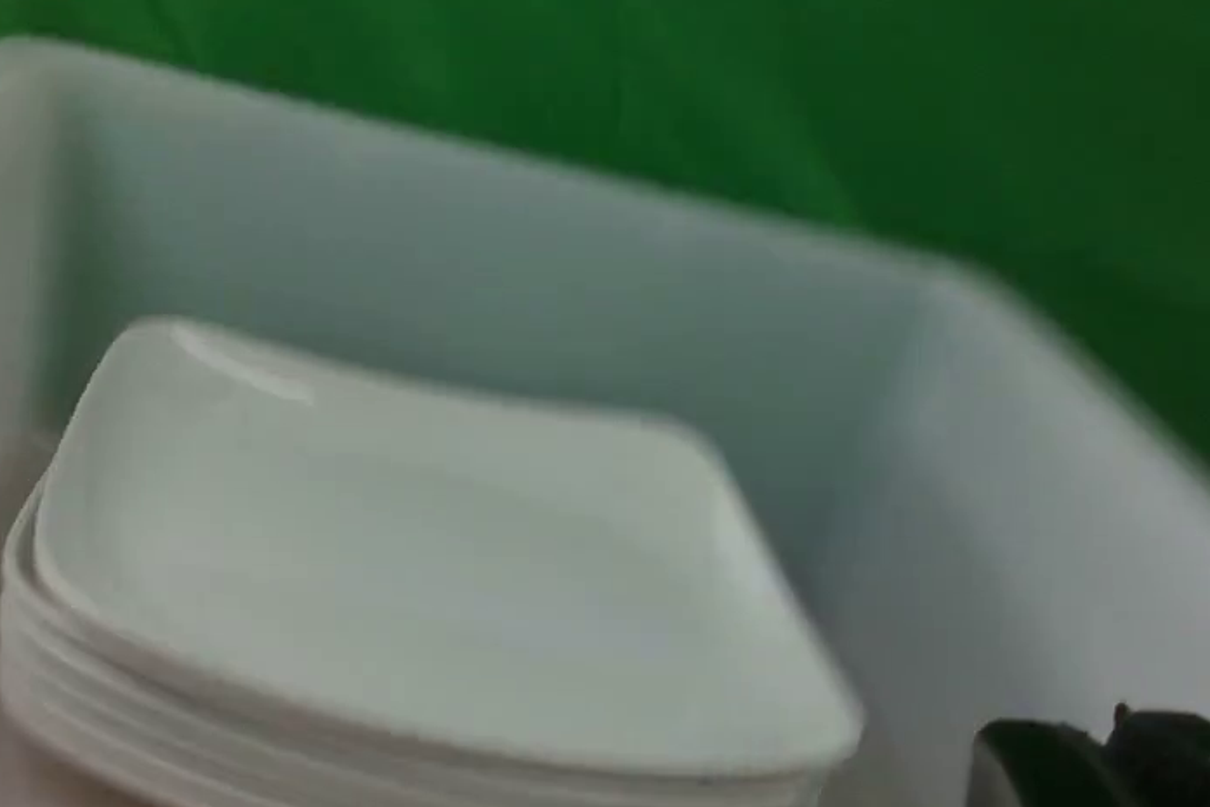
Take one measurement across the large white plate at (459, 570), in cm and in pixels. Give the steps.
Real size ≈ 22.9 cm
Edge pixels: (50, 479), (816, 638)
Size in the image = √((816 - 50)² + (638 - 479)²) = 782 px
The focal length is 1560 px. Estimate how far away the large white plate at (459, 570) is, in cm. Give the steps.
Distance from the camera = focal length × real size / size in the image = 1560 × 22.9 / 782 = 45.7 cm
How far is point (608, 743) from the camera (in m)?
0.402
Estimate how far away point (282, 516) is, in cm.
50.0
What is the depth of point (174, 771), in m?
0.381
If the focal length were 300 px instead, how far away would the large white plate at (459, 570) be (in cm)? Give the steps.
Distance from the camera = focal length × real size / size in the image = 300 × 22.9 / 782 = 8.8 cm
